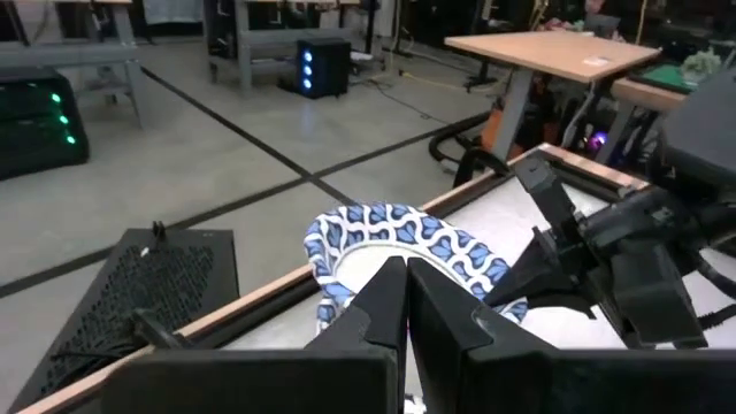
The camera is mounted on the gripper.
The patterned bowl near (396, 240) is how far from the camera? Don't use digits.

thirty-nine centimetres

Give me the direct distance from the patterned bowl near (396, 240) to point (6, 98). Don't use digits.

two hundred thirty-six centimetres

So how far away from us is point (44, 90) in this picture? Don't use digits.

one hundred eighty-eight centimetres

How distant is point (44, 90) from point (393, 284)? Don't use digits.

two hundred fifty-three centimetres

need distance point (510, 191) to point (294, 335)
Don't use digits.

forty-eight centimetres

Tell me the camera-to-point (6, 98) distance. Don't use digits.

one hundred eighty centimetres

